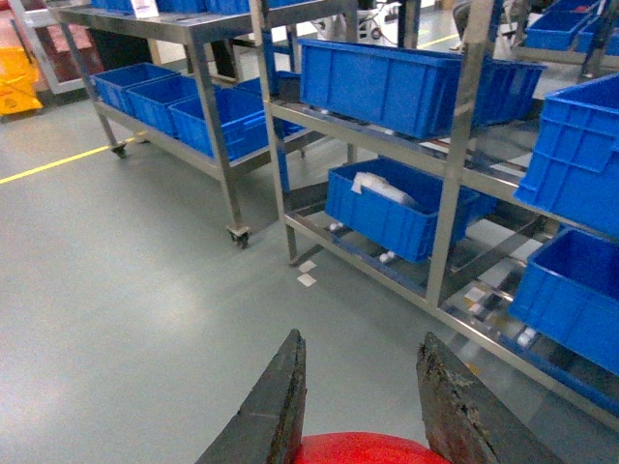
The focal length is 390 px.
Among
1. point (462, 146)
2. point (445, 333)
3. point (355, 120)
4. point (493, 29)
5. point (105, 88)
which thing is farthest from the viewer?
point (105, 88)

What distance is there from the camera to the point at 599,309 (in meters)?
0.838

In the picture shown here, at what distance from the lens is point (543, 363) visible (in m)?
0.886

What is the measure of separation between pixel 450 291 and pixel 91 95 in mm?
2368

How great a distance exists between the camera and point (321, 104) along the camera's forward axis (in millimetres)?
1094

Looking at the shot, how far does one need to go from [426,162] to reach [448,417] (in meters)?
0.820

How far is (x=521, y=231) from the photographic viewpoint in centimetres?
134.3

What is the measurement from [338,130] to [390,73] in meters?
0.192

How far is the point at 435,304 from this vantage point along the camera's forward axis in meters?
1.026

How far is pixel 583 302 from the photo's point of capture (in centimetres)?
85.5

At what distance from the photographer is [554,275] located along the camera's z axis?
881 mm

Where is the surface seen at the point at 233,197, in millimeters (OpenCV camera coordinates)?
(-328, -181, 1562)

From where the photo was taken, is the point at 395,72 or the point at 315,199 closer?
the point at 395,72

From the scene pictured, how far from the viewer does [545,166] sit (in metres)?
0.579

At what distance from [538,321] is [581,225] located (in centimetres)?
44.5

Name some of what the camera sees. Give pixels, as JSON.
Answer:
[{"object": "red block", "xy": [358, 449]}]

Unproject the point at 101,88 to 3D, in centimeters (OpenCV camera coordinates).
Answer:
(-122.0, -88.4, 219.9)

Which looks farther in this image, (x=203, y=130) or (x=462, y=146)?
(x=203, y=130)
